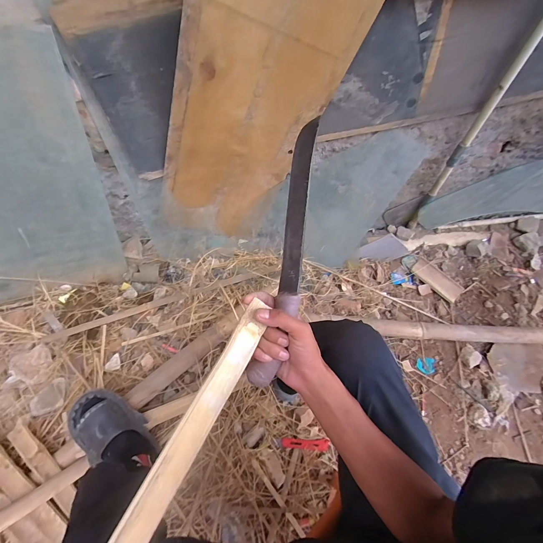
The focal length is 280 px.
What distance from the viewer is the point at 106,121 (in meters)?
0.773

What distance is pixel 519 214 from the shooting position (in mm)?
1275

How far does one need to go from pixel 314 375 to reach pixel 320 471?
1.942 ft

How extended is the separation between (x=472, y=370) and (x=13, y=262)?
1.562 m

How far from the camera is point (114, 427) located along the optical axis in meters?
0.689

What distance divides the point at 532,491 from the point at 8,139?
1170 mm

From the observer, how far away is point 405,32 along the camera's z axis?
26.05 inches

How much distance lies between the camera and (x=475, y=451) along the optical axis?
2.676 ft

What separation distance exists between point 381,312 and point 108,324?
0.990 meters

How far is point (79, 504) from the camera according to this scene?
1.397 feet

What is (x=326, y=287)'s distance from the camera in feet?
3.581

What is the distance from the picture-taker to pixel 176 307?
1.025 m

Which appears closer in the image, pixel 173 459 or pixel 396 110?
pixel 173 459

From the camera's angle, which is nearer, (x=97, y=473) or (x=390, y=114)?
(x=97, y=473)

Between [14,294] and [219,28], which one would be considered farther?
[14,294]

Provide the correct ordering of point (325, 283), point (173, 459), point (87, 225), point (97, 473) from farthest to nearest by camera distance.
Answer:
point (325, 283) → point (87, 225) → point (97, 473) → point (173, 459)

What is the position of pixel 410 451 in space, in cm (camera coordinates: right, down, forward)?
(19.5, 25.2, 39.1)

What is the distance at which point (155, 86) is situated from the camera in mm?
732

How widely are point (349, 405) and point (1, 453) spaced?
3.006ft

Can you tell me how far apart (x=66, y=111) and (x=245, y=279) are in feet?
2.306

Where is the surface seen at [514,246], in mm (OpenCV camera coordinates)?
(1031, -105, 1183)

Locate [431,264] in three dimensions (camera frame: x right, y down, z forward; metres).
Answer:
(0.654, -0.030, 1.141)

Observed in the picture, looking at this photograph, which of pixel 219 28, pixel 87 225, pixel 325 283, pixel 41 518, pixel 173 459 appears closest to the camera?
pixel 173 459
